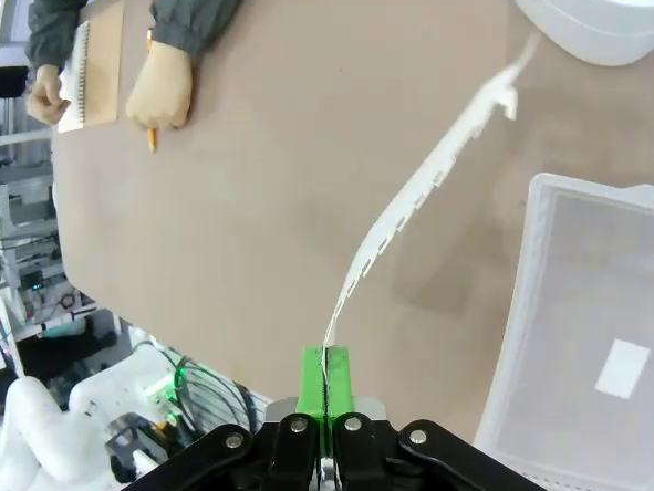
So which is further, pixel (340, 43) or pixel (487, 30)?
Pixel (340, 43).

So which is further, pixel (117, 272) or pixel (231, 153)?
Pixel (117, 272).

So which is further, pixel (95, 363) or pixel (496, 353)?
Pixel (95, 363).

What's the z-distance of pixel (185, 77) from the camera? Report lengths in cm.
42.0 centimeters.

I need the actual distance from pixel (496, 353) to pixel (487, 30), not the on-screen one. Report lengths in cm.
26.9 centimeters.

